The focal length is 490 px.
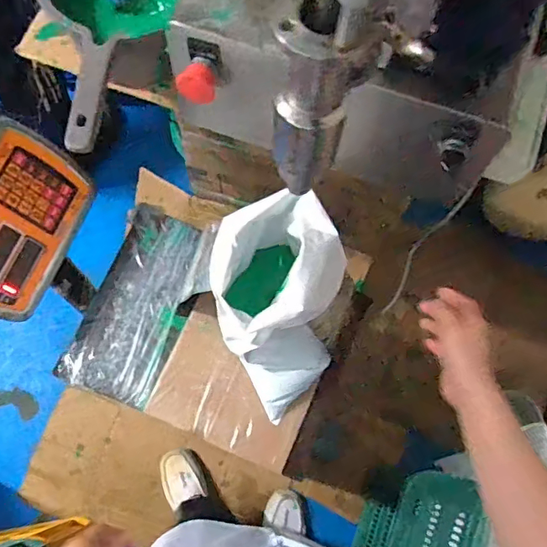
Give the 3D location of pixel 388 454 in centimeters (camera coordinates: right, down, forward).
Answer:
(29.6, 47.4, 124.7)

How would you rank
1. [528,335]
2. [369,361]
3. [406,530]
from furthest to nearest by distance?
[528,335]
[369,361]
[406,530]

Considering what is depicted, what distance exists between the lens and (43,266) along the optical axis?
2.231ft

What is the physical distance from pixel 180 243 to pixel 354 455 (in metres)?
0.84

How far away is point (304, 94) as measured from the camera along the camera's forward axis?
285 mm

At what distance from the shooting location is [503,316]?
1.56 metres

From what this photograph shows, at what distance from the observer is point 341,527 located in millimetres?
1135

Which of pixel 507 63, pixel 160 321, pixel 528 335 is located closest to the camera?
pixel 507 63

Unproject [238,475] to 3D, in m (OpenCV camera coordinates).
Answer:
(-0.090, 0.507, 1.177)

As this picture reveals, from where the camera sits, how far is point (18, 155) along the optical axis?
659mm

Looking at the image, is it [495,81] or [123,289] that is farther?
[123,289]

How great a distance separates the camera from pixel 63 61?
2.152 ft

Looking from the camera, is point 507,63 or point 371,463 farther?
point 371,463

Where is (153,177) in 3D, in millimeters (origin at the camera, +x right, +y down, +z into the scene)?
(-298, -228, 1220)

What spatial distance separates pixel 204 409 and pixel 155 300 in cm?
19.2

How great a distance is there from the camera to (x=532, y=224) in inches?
52.97

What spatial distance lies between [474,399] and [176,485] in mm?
833

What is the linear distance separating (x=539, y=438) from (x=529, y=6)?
34.53 inches

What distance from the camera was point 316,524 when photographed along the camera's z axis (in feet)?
3.74

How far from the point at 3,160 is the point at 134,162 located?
0.59 metres

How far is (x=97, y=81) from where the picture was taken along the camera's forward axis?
514 mm

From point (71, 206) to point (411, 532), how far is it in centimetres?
79.1

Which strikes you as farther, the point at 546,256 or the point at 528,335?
the point at 528,335
